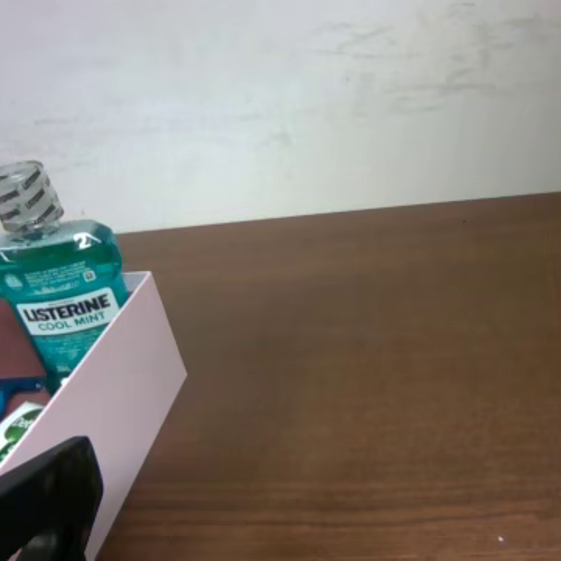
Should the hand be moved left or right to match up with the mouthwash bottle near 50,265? Left
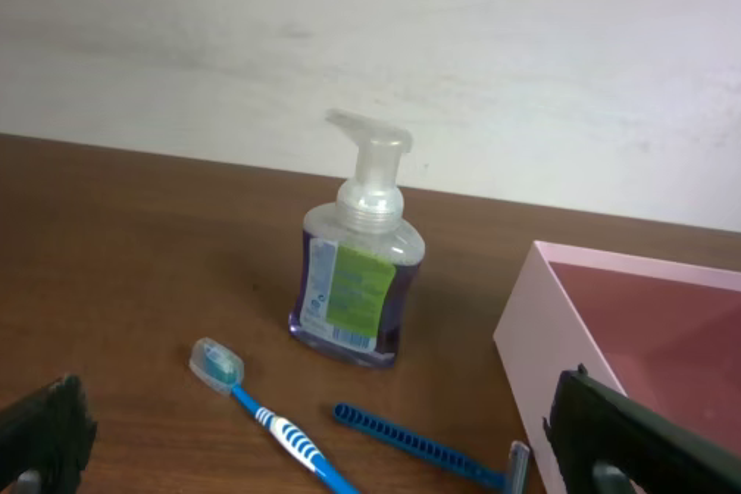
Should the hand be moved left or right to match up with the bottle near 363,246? Right
